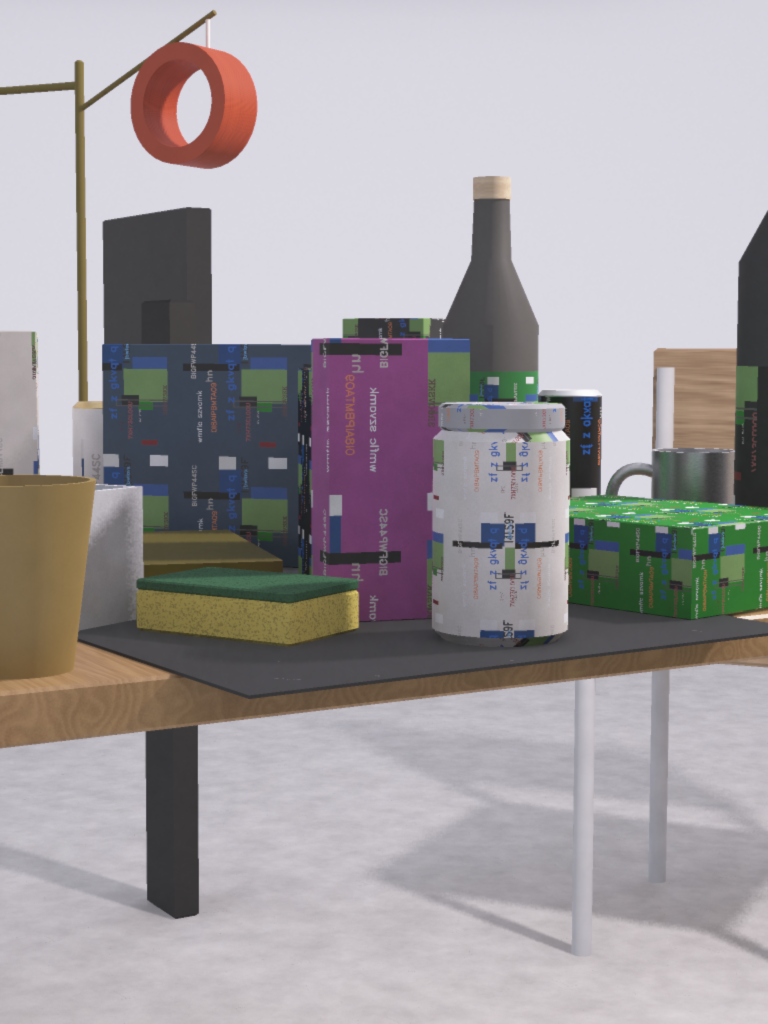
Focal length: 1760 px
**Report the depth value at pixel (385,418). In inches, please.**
The camera is 41.7 in from pixel (385,418).

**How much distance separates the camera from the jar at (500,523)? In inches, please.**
Close to 38.0 in.

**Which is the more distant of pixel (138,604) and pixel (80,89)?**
The more distant is pixel (80,89).

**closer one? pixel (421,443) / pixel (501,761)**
Looks like pixel (421,443).

